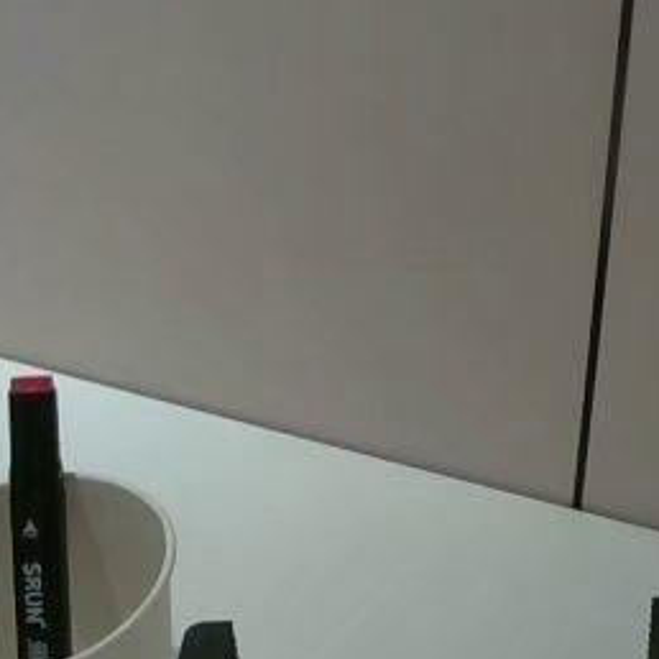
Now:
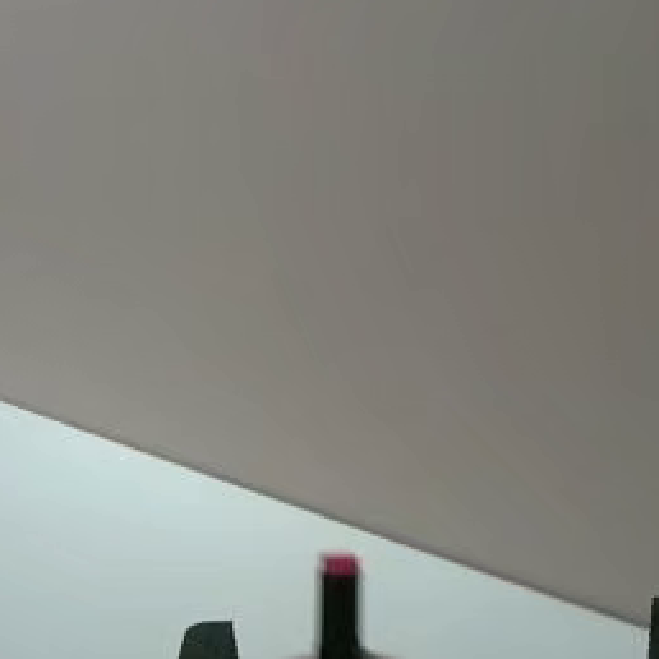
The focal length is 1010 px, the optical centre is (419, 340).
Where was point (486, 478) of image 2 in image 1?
[215, 319]
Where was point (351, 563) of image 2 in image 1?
[44, 382]
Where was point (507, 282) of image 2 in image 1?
[223, 111]
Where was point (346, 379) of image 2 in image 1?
[66, 222]
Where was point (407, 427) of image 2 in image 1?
[133, 271]
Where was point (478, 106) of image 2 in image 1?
out of view
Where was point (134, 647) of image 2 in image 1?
out of view
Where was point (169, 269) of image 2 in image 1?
out of view
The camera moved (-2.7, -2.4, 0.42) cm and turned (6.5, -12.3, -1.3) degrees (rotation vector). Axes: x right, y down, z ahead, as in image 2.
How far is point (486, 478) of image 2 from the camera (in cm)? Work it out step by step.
Match in image 1: (215, 319)
Lens distortion: small
Corrected for the turn = (215, 319) rotated by (-6.5, 12.3, 1.3) degrees = (434, 431)
Disparity in x = 434 − 486 = -52 px
Pixels from centre = 434 − 419 = 15 px
Depth = (focal length × move right − pixels from centre × move ahead) / disparity = (1010 × (-2.7) − 15 × 0.42) / (-52) = (-2727 − 6.3) / (-52) = -2733.3 / (-52) = 52.6 cm
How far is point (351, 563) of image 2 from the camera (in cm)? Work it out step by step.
Match in image 1: (44, 382)
Lens distortion: small
Corrected for the turn = (44, 382) rotated by (-6.5, 12.3, 1.3) degrees = (271, 487)
Disparity in x = 271 − 351 = -80 px
Pixels from centre = 271 − 419 = -148 px
Depth = (focal length × move right − pixels from centre × move ahead) / disparity = (1010 × (-2.7) − (-148) × 0.42) / (-80) = (-2727 − (-62.16)) / (-80) = -2664.84 / (-80) = 33.3 cm
